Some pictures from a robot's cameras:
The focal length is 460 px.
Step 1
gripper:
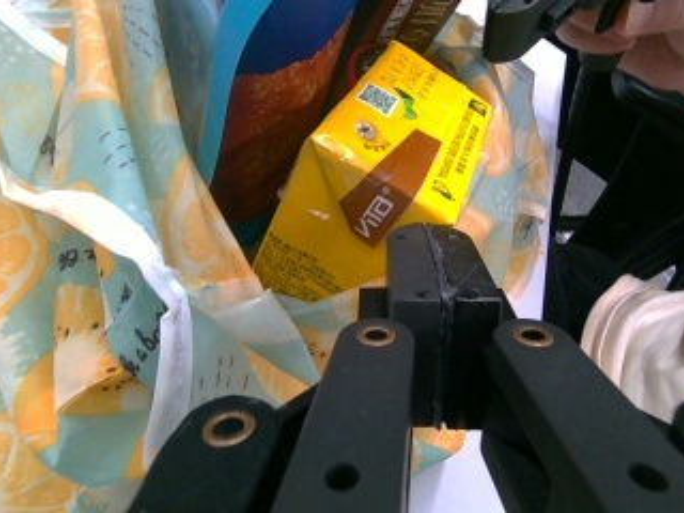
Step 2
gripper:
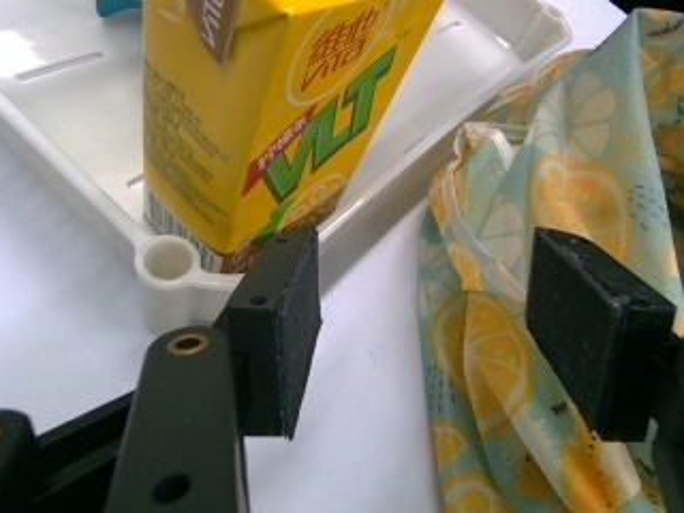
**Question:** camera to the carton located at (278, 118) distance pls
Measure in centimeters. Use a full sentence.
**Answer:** The photo places the carton located at (278, 118) at a depth of 10.8 cm.

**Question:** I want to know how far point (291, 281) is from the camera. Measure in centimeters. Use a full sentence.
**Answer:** Point (291, 281) has a depth from the camera of 8.5 cm.

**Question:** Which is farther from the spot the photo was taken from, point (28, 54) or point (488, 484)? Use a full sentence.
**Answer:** As for point (28, 54) and point (488, 484), the farther away is point (28, 54).

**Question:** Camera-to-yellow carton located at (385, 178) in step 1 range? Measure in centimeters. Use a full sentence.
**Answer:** From the look of it, the yellow carton located at (385, 178) in step 1 is 10.9 cm from the camera.

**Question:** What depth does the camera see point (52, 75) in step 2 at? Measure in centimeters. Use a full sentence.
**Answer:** Point (52, 75) in step 2 appears at a camera distance of 19.3 cm.

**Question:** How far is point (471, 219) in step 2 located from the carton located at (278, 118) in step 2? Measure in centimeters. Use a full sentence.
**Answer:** The real-world distance between point (471, 219) in step 2 and the carton located at (278, 118) in step 2 is approximately 8.8 cm.

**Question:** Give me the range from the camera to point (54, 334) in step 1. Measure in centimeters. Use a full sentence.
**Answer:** Point (54, 334) in step 1 is at a depth of 11.9 cm.

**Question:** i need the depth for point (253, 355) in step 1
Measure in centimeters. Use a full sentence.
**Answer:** The estimated depth of point (253, 355) in step 1 from the camera is 11.1 cm.

